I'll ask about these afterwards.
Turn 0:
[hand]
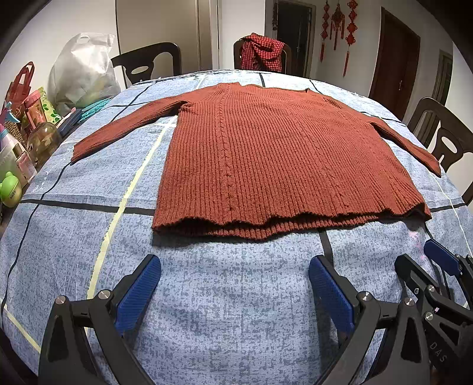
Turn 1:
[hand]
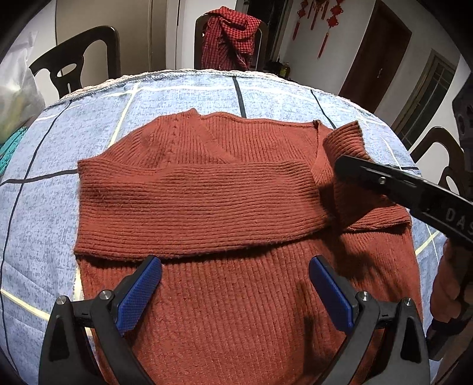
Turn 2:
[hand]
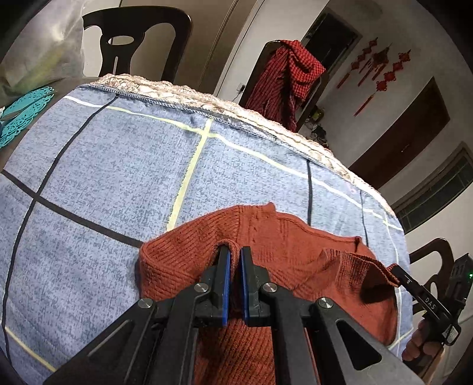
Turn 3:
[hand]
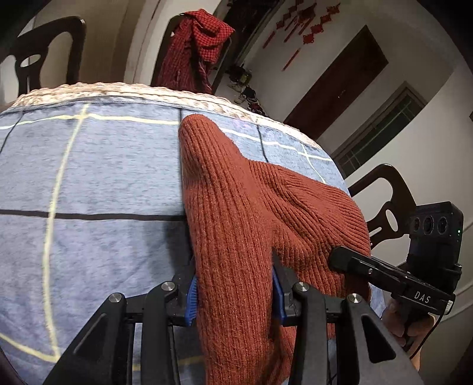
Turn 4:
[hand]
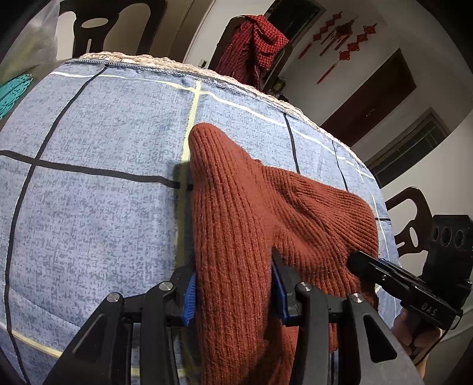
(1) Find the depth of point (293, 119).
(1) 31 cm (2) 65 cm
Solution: (1)
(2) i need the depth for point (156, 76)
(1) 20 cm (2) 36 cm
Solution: (1)
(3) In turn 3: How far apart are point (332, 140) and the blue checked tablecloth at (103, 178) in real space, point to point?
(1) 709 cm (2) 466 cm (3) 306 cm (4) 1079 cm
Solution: (3)
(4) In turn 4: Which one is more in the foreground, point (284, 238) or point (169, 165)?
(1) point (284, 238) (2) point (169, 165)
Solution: (1)
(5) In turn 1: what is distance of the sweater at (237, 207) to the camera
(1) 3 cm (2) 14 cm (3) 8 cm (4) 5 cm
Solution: (2)
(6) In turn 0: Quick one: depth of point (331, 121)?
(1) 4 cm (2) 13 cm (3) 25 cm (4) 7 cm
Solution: (3)
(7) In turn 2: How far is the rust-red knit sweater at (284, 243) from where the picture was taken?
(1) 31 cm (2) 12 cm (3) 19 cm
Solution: (3)
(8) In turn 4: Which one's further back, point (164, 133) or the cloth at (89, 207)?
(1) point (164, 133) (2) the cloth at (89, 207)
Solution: (1)
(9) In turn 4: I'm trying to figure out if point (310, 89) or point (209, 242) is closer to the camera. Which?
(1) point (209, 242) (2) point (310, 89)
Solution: (1)
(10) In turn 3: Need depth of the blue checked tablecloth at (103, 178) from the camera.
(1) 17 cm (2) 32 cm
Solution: (1)
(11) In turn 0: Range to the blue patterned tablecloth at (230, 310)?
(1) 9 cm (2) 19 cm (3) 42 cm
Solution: (1)
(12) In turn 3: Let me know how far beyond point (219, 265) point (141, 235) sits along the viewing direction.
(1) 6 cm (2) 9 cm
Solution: (2)
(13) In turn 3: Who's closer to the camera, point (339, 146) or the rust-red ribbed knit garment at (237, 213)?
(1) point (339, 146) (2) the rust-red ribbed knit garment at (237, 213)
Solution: (2)
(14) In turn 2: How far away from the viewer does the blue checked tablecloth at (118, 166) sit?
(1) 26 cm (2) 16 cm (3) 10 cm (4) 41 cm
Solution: (2)
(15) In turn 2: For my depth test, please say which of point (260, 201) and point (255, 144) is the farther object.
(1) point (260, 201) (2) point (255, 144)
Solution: (2)
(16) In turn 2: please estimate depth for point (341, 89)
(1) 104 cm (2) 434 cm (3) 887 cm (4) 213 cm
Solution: (4)
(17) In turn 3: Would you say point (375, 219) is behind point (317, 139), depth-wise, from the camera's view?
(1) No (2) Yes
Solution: (1)
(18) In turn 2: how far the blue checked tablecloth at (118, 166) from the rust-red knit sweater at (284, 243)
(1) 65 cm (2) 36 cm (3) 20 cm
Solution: (3)
